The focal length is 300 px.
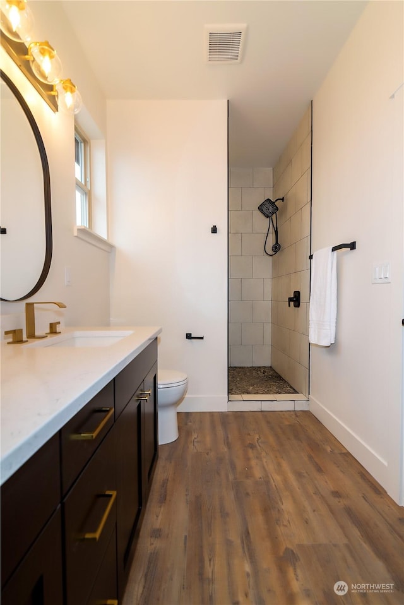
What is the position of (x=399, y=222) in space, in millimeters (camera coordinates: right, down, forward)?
(936, -379, 1424)

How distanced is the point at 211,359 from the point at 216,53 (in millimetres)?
2259

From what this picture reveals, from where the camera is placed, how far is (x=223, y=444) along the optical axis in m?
2.02

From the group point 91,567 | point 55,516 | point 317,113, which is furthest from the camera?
point 317,113

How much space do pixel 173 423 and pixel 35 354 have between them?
54.7 inches

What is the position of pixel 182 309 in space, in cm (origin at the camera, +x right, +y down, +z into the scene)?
(-17, 6, 262)

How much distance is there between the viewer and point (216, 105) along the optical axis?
255 cm

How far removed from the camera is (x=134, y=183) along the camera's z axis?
2.58 meters

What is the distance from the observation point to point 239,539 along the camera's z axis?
1.23 meters

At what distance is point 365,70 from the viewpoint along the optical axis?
1.73 meters

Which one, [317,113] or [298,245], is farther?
[298,245]

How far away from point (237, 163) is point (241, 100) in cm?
126

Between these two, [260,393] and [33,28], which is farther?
[260,393]

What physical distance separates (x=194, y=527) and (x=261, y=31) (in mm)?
2739

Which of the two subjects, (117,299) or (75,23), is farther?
(117,299)

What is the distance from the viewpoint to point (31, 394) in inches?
21.2

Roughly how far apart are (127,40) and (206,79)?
0.63 meters

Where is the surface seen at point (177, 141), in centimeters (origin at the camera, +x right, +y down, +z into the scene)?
(-21, -138, 257)

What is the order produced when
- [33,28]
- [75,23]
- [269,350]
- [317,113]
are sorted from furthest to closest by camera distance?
[269,350] > [317,113] > [75,23] > [33,28]

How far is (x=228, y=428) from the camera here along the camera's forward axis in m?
2.27

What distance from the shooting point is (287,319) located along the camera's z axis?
10.9ft

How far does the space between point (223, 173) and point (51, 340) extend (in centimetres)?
198

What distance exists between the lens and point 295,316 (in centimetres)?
303
